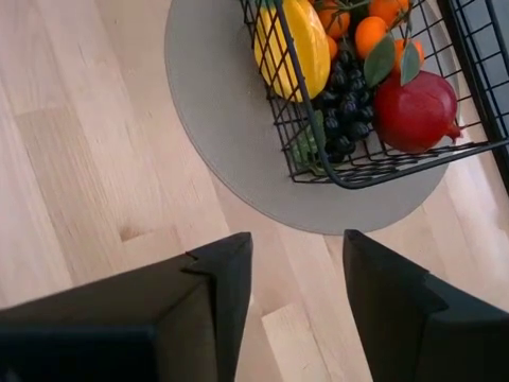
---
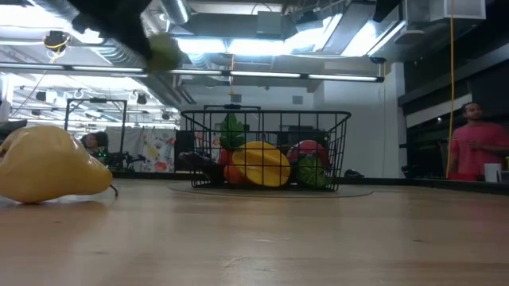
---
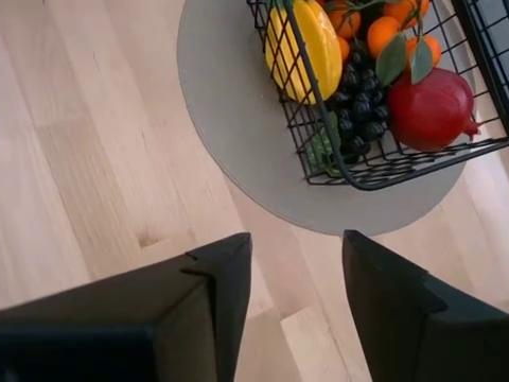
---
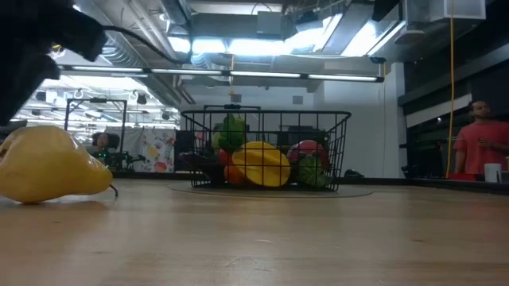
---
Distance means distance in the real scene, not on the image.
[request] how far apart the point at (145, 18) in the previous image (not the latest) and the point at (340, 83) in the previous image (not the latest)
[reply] Approximately 0.204 m.
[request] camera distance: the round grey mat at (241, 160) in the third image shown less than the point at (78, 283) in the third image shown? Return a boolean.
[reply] False
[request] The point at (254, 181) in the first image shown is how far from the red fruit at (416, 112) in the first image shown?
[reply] Approximately 0.172 m.
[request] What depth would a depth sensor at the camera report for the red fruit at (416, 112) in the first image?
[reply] Approximately 0.325 m.
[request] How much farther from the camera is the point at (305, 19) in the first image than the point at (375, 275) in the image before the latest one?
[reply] 0.222 m.
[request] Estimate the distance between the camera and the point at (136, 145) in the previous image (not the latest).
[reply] Approximately 0.317 m.
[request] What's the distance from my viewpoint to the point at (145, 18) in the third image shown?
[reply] Approximately 0.333 m.
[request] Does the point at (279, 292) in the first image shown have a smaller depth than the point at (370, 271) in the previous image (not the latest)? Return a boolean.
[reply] False
